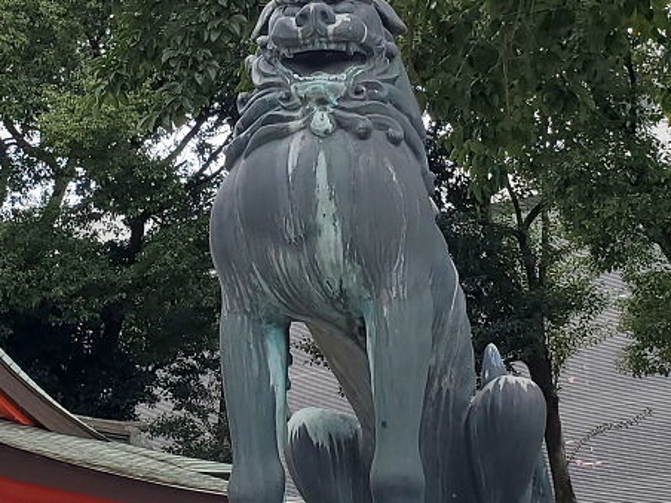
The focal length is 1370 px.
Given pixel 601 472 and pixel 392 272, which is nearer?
pixel 392 272

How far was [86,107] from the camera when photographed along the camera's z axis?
14.2 m

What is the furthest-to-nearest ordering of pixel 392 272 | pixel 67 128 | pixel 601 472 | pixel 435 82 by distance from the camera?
1. pixel 601 472
2. pixel 67 128
3. pixel 435 82
4. pixel 392 272

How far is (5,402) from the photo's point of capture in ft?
32.7

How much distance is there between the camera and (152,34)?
798cm

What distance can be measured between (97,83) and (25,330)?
2.93 meters

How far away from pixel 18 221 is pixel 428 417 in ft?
39.3

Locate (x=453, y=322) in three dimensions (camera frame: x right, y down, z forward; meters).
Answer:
(0.26, 0.16, 3.08)

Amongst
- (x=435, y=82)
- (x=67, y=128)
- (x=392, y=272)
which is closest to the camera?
(x=392, y=272)

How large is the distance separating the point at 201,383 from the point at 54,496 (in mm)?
9178

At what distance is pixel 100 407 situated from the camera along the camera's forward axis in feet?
49.9

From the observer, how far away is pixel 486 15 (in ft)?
29.3

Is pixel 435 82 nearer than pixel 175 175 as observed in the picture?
Yes

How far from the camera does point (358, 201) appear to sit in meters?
2.81

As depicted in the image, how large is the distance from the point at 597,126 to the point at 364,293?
26.1ft

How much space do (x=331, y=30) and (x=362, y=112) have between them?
0.19m

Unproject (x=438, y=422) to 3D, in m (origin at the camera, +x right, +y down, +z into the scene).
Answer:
(0.23, 0.38, 3.09)

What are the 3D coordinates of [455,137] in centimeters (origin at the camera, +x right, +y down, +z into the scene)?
(78, -75, 896)

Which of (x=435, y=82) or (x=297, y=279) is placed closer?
(x=297, y=279)

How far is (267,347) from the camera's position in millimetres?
2904

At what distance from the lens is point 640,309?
13.6m

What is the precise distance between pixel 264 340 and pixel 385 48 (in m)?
0.70

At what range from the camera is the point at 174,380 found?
16.1 meters
